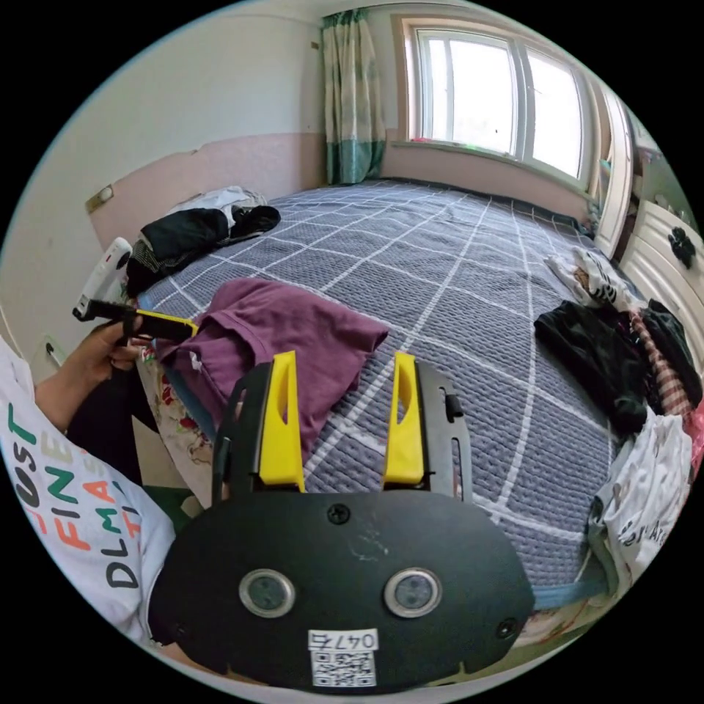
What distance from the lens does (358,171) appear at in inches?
57.01

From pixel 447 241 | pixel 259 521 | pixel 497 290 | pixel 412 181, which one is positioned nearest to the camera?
pixel 259 521

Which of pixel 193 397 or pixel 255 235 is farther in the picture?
pixel 255 235

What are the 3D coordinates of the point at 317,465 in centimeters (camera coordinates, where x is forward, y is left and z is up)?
(19.2, 3.8, -11.3)

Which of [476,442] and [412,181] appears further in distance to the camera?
[412,181]

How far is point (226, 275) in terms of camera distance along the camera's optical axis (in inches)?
17.88

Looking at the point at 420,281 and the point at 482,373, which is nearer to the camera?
the point at 482,373

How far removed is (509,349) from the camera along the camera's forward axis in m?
0.274

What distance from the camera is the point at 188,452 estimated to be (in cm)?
20.2

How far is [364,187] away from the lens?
1358 millimetres

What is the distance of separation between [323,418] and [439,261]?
46.7 centimetres

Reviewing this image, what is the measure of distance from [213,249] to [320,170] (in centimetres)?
172.0

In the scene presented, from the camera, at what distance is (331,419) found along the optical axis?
0.227 meters

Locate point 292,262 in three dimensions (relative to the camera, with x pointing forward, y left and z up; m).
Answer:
(0.484, 0.159, 0.239)

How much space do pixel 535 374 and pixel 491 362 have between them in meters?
0.081

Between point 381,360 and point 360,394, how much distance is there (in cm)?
6.0

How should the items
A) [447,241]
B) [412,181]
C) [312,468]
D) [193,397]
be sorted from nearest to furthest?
1. [312,468]
2. [193,397]
3. [447,241]
4. [412,181]

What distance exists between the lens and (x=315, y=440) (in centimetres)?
20.9

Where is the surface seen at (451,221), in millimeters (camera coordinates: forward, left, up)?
(717, -419, 577)

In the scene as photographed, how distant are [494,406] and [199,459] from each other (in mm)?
383

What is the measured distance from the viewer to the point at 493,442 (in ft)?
0.633

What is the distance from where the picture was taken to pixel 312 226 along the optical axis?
66.0 centimetres

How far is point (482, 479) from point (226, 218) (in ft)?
3.244
